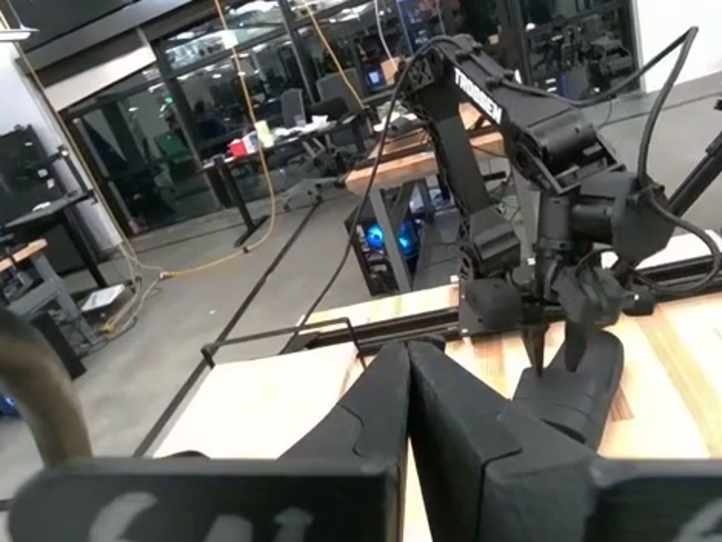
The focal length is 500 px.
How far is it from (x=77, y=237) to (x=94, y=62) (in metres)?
1.727

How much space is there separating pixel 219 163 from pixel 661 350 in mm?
4367

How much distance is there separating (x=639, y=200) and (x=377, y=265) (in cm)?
232.3

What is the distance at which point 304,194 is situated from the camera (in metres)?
5.207

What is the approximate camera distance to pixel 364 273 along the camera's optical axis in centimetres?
275.9

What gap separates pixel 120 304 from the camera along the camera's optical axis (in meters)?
4.141

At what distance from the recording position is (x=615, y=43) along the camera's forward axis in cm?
165.2

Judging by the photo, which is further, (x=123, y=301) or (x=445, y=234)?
(x=123, y=301)

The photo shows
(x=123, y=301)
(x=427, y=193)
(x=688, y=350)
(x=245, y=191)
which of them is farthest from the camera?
(x=245, y=191)

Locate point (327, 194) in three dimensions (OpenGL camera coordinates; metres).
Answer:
(-0.357, 0.802, -5.278)

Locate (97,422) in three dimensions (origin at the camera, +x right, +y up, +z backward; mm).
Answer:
(-1413, -814, -2653)

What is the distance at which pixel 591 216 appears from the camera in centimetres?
45.4

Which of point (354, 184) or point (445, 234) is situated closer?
point (354, 184)

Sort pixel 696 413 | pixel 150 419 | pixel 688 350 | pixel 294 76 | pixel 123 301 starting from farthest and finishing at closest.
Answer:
pixel 294 76 → pixel 123 301 → pixel 150 419 → pixel 688 350 → pixel 696 413

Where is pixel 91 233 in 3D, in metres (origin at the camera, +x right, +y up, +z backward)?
(-2.584, 0.361, -4.774)

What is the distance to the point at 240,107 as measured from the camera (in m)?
4.774

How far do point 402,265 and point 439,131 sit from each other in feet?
5.200

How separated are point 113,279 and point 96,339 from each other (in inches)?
47.63

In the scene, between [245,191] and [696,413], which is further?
[245,191]

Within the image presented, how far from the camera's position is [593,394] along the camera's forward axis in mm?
531

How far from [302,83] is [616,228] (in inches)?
181.62

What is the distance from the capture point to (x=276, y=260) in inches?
156.02

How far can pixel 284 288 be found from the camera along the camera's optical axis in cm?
345.6
